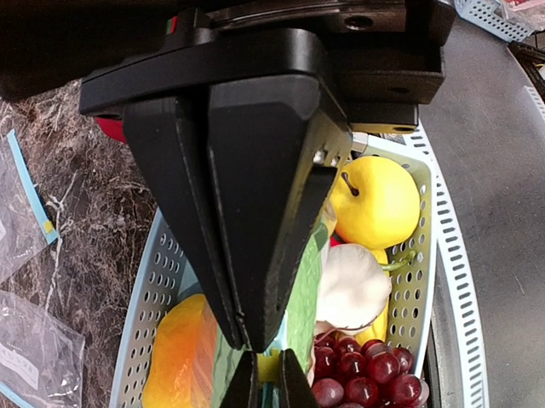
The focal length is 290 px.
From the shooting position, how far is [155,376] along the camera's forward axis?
0.19 meters

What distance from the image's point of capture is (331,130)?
0.07m

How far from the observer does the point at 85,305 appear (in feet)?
0.83

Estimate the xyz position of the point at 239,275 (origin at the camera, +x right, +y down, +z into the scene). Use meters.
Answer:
(-0.006, 0.018, 0.071)

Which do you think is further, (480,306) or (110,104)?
(480,306)

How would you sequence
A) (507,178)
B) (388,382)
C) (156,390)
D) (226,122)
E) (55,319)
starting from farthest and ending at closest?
(507,178) → (55,319) → (156,390) → (388,382) → (226,122)

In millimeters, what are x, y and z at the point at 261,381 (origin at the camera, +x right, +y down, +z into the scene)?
(-1, 57, 83)

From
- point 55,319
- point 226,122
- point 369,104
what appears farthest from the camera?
point 55,319

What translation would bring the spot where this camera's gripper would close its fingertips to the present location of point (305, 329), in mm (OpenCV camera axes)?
(13, -5, 14)

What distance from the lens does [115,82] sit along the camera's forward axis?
0.206ft

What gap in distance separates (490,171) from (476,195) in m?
0.06

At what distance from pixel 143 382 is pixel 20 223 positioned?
25.0 cm

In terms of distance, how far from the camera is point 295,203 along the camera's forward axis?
0.211 ft

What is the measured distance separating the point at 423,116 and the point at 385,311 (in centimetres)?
26.0

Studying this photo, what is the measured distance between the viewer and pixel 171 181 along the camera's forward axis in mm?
65

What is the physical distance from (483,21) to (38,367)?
0.91 m

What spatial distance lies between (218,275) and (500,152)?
444mm

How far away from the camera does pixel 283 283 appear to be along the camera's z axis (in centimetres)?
8.8

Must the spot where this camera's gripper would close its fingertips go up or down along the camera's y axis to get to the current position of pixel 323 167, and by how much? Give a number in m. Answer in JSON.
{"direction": "up", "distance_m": 0.066}

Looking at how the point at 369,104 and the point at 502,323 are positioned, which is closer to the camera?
the point at 369,104

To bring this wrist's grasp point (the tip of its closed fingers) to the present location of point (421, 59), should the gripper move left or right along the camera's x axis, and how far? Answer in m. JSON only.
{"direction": "right", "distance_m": 0.033}

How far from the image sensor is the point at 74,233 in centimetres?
27.7

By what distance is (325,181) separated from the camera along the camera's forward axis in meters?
0.09

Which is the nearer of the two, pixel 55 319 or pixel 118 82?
pixel 118 82

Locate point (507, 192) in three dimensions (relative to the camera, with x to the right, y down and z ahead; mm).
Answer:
(333, -18, 304)

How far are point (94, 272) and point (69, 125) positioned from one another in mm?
208

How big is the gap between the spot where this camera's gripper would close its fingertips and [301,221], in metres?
0.05
